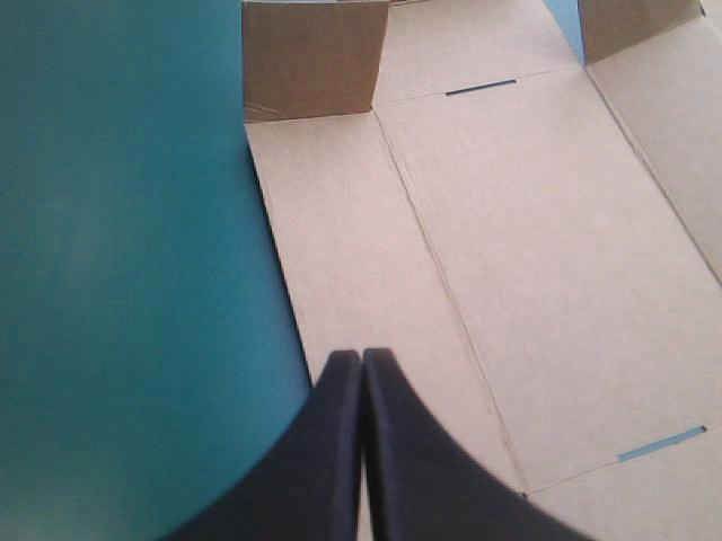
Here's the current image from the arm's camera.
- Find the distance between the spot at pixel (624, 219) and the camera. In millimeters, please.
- 352 mm
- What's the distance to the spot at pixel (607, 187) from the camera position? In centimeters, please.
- 36.1 cm
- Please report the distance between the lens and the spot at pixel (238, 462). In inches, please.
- 10.9 in
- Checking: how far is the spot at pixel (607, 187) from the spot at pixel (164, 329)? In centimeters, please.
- 28.4 cm
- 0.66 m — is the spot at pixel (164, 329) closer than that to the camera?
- yes
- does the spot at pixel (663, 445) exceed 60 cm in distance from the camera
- no
